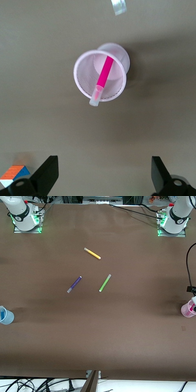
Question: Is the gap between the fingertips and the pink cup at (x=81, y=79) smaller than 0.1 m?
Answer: No.

